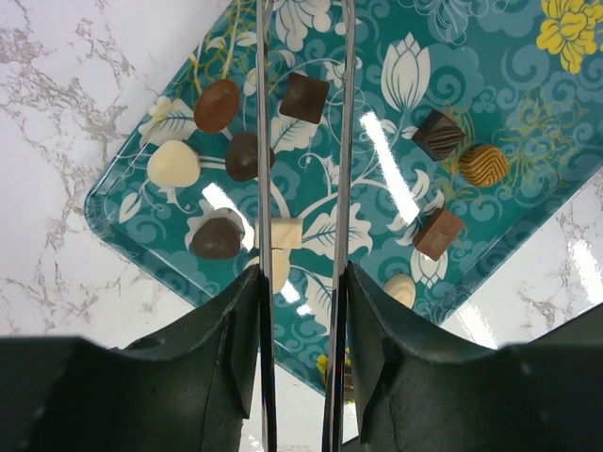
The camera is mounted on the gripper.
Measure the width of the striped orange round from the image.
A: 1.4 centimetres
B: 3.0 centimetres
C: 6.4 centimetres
B
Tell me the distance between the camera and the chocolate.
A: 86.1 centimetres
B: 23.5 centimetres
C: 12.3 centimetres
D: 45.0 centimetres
B
